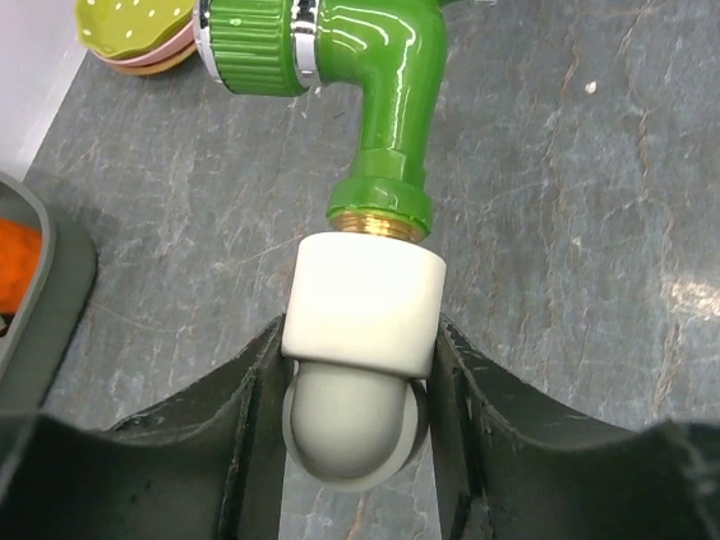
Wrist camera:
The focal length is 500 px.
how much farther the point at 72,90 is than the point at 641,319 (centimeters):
31
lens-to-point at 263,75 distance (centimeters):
14
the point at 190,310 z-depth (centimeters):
40
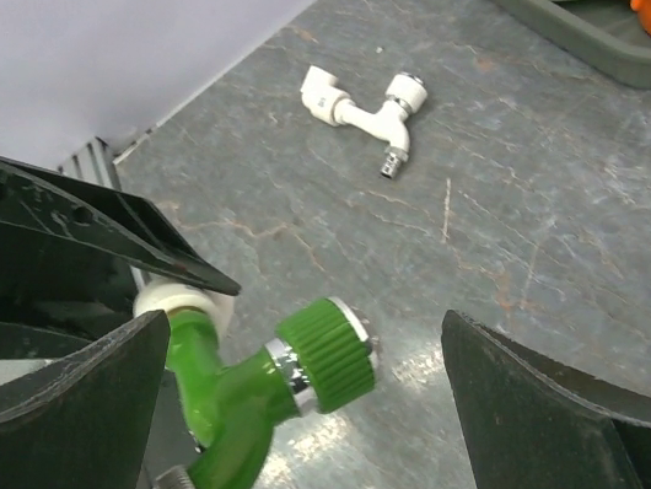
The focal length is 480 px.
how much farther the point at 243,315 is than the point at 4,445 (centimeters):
42
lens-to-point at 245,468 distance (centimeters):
14
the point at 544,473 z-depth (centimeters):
9
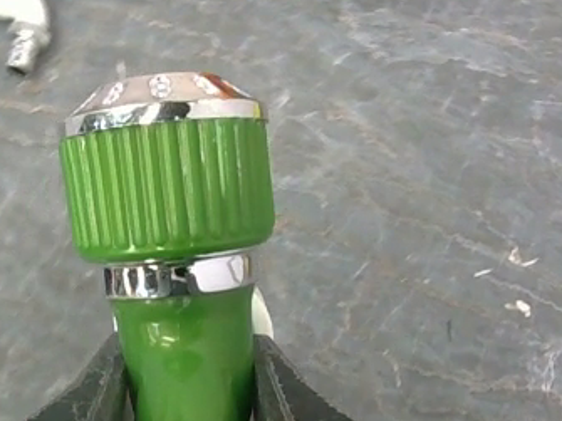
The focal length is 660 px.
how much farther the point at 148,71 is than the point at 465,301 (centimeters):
7
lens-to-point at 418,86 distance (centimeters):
37
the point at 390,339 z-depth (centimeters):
30
